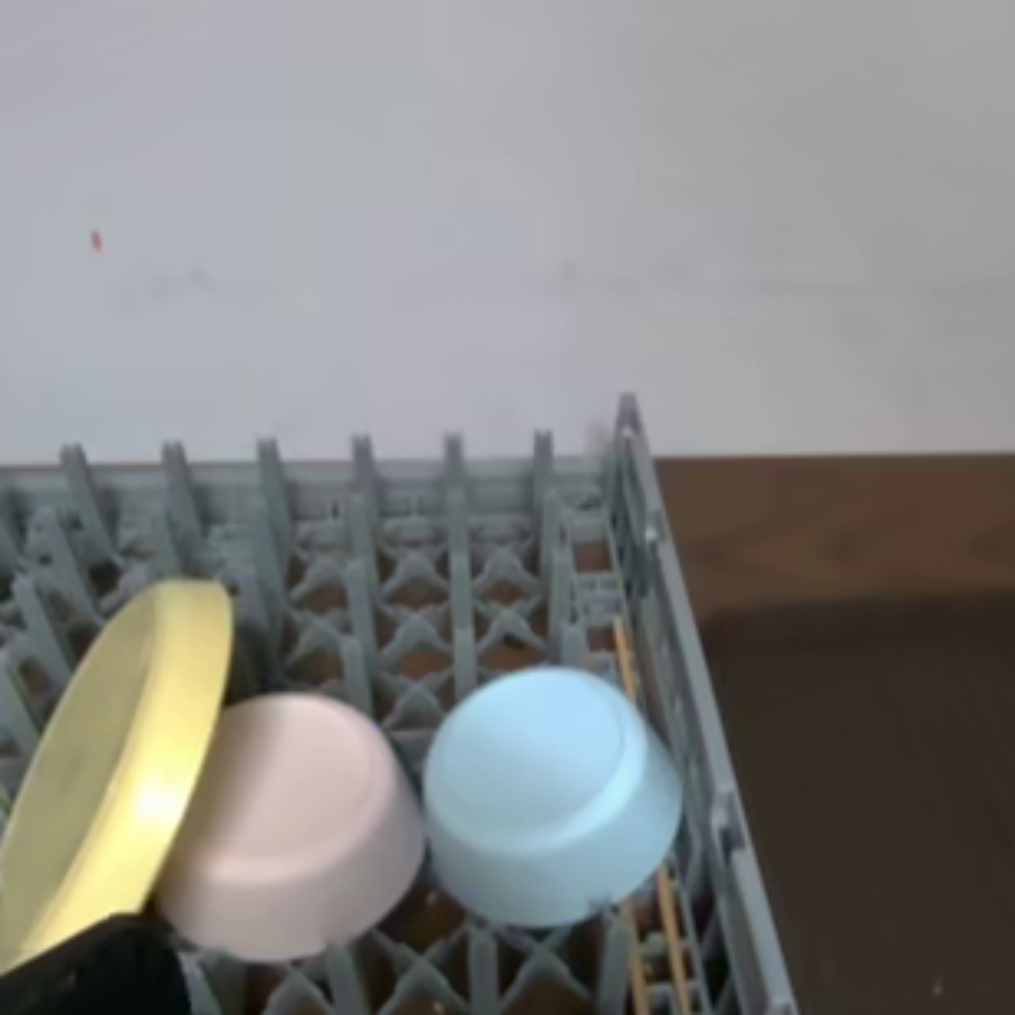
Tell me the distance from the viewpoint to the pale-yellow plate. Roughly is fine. 37 cm, roughly.
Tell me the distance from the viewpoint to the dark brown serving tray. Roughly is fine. 59 cm, roughly.
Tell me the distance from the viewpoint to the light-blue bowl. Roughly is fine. 45 cm, roughly.
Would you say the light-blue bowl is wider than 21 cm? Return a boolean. false
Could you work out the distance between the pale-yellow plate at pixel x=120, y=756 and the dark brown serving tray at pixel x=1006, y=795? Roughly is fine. Close to 44 cm.
